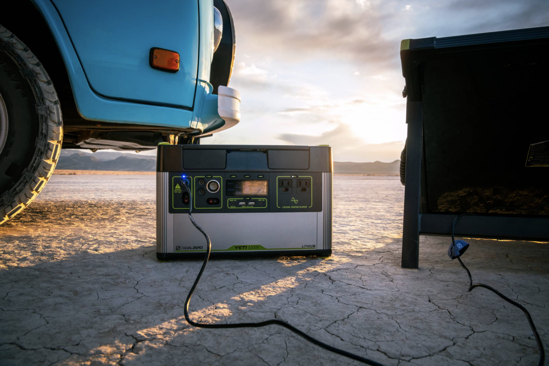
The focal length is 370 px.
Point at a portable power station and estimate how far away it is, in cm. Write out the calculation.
Pixel: (243, 200)
Opposite edges: (156, 200), (331, 200)
Size in the image = 331 - 156 = 175 px
Actual size: about 38.5 cm
Distance = focal length * actual size / size in the image = 370 * 38.5 / 175 = 81.4 cm
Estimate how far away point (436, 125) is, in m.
0.832
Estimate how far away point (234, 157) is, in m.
0.814
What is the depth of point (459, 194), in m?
0.908
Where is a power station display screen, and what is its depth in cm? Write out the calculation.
Pixel: (247, 188)
Opposite edges: (227, 188), (268, 188)
Size in the image = 268 - 227 = 41 px
Actual size: about 9.1 cm
Distance = focal length * actual size / size in the image = 370 * 9.1 / 41 = 82.1 cm
